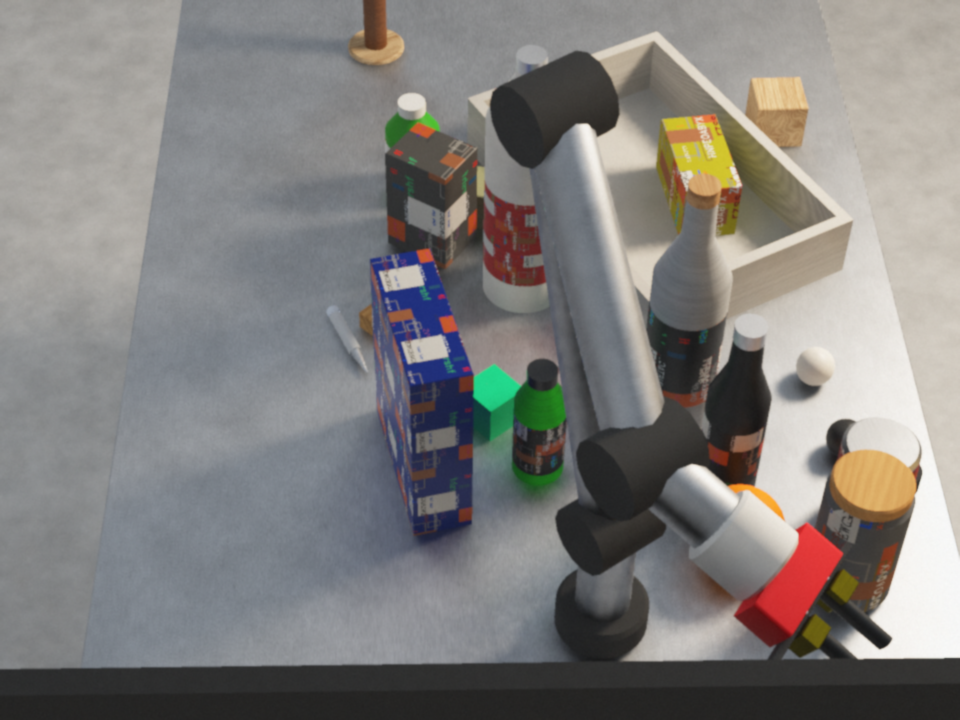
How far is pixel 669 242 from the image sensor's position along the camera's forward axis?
200.9cm

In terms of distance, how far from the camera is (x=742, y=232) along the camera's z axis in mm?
2021

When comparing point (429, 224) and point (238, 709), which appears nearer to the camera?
point (238, 709)

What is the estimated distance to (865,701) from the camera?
116.8 cm

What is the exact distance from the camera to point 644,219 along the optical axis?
2.034 m

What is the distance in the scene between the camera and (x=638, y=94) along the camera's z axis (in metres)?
2.187

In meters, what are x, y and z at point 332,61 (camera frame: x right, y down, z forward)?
(-0.183, -0.370, 2.230)

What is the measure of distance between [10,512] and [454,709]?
177.2cm

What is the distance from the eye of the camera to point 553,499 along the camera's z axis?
176.1 cm

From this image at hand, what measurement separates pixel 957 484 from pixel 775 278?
1.056m

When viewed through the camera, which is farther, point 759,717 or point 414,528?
point 414,528

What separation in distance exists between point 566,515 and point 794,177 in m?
0.618

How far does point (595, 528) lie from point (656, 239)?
0.578 m

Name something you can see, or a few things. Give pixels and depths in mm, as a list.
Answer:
- box (423, 391): 1581 mm
- bottle (739, 406): 1645 mm

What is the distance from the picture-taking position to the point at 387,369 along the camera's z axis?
1.697 m

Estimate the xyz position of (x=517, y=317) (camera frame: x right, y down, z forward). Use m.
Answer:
(0.040, -0.046, 1.931)

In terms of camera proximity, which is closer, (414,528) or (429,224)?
(414,528)

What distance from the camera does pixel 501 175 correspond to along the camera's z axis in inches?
71.07
